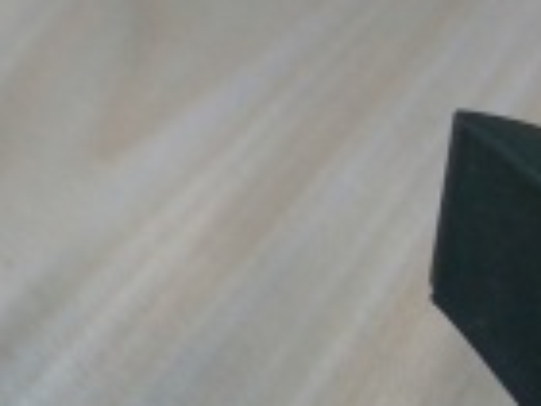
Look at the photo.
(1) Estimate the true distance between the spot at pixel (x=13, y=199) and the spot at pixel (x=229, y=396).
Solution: Straight line: 4.9 cm.
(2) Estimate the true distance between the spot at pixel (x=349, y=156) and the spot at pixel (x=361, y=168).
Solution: Straight line: 0.3 cm.
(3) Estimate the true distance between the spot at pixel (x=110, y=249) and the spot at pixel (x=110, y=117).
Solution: Straight line: 2.7 cm.
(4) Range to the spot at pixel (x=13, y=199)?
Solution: Somewhere near 14.3 cm.
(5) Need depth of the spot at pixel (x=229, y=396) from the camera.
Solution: I'd say 13.3 cm.
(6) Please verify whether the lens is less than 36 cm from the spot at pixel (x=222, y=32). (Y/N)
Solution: Y
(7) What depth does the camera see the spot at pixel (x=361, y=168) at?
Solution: Its depth is about 15.8 cm.
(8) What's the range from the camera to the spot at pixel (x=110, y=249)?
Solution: It's roughly 14.1 cm from the lens.
